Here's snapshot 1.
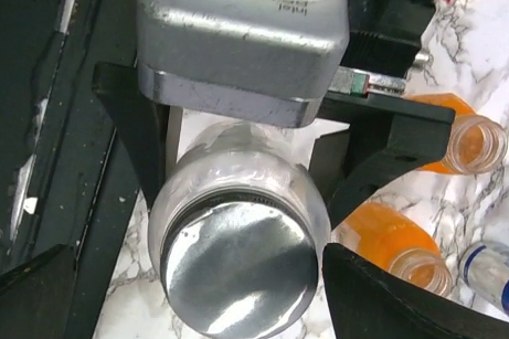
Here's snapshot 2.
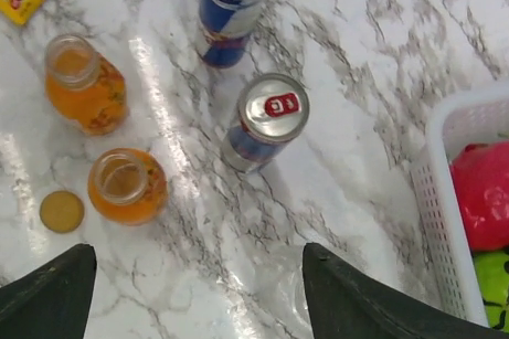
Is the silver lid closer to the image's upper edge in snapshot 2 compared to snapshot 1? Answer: yes
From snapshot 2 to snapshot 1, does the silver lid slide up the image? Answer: no
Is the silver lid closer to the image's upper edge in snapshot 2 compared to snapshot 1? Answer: yes
